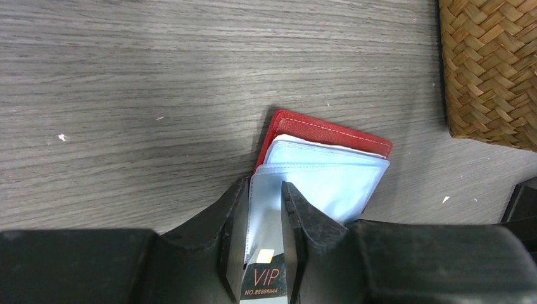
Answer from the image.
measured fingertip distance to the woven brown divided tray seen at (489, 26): 153 mm
